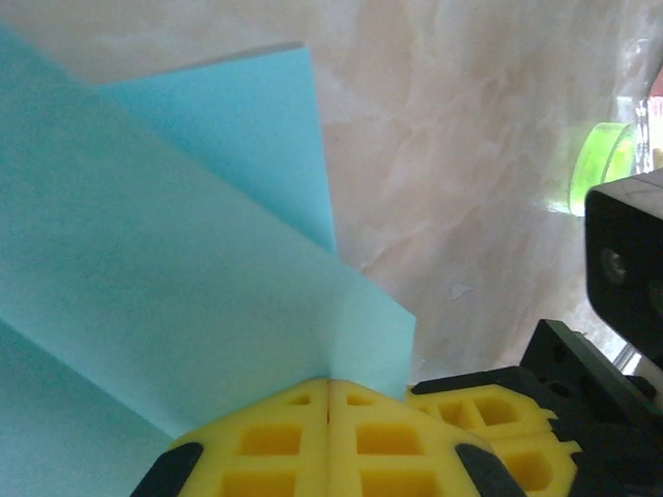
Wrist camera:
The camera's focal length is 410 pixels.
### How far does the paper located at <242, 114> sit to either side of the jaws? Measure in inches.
left 0.6 inches

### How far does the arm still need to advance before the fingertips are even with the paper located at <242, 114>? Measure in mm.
~7 millimetres

